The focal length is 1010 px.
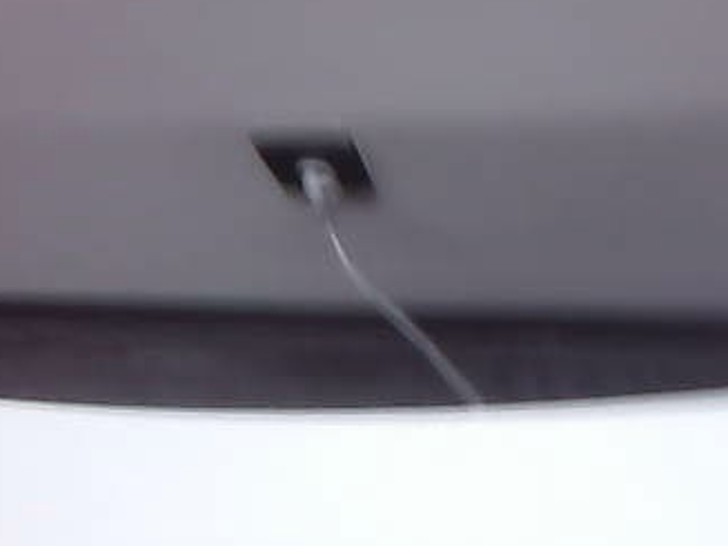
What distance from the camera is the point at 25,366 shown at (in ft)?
4.473

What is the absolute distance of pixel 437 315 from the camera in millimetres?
1143

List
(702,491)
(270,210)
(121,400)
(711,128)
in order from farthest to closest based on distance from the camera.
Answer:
(121,400), (270,210), (711,128), (702,491)

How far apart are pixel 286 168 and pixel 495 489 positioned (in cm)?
55.6

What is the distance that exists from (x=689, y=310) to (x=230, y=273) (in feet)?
1.609

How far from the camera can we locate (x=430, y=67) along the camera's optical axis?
0.759 m

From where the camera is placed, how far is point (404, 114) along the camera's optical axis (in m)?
0.816

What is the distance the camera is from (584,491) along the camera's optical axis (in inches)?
15.67

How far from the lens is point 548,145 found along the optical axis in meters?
0.816

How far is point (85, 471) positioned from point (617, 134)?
0.494m

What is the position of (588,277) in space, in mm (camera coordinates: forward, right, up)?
(988, 222, -4)

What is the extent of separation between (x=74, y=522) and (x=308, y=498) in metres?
0.105

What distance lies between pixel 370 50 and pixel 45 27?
0.808 feet

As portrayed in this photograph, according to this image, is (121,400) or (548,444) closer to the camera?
(548,444)

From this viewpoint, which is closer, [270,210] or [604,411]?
[604,411]

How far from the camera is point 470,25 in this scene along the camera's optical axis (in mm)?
711

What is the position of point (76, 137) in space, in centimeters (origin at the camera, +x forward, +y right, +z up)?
(94.0, -24.8, 11.7)

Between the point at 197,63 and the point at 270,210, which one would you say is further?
the point at 270,210

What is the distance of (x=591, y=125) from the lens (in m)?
0.781

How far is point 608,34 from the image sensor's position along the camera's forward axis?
69.0 cm

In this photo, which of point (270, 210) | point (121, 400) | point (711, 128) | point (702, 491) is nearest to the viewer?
point (702, 491)

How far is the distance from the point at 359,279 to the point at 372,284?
0.052ft

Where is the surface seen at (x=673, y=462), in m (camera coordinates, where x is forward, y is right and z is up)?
(0.393, 0.124, -0.076)
